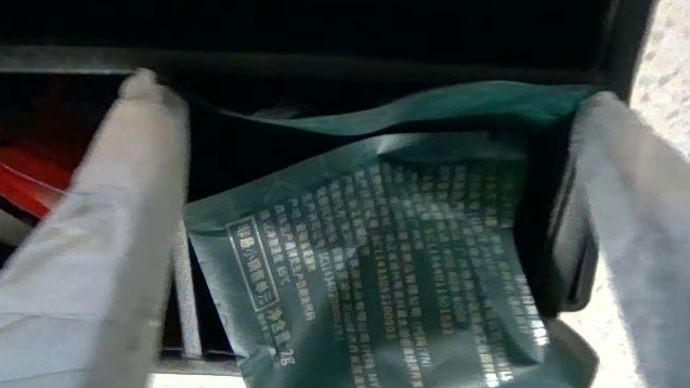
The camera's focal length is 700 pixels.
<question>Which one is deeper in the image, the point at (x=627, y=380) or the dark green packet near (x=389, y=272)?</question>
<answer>My answer is the point at (x=627, y=380).</answer>
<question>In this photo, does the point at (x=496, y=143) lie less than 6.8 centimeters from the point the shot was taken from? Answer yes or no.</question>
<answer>No</answer>
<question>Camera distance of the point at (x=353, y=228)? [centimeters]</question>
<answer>Depth: 13.7 centimeters.</answer>
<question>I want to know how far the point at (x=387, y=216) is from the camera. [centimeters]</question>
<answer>13.6 centimeters from the camera.</answer>
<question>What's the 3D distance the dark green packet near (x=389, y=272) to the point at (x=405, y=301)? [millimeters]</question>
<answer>Around 8 millimeters.</answer>
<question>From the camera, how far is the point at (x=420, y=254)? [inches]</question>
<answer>Roughly 5.5 inches.</answer>
